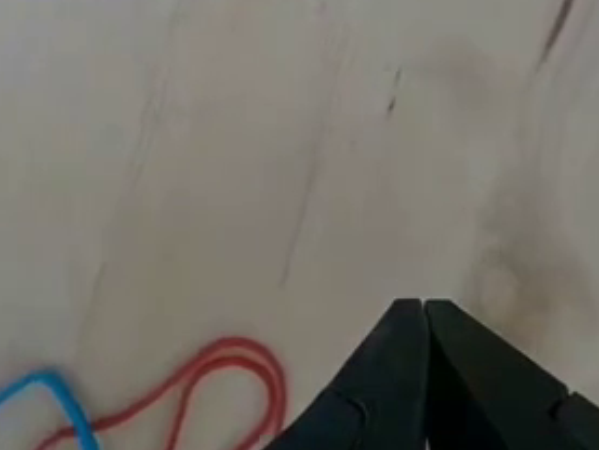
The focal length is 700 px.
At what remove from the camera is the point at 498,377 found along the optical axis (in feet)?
0.25

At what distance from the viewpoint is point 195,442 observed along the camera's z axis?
192 millimetres

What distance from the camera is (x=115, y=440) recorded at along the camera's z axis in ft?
0.63

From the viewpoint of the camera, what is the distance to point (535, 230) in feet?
0.62

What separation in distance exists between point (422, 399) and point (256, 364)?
0.399 ft

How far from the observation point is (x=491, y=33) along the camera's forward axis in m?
0.18

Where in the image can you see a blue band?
(1,429)

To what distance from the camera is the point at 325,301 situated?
18.9cm

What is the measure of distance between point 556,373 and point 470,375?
0.416 feet

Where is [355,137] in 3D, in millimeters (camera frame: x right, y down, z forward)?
(15, -23, 186)

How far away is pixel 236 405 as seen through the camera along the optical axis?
0.628 ft

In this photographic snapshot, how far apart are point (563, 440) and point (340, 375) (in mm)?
25

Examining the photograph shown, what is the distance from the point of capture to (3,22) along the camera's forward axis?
18.3 cm

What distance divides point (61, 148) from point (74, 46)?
0.03 meters

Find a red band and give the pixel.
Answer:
[267,368]

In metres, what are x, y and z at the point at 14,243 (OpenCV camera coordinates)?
(-0.075, 0.005, 0.188)
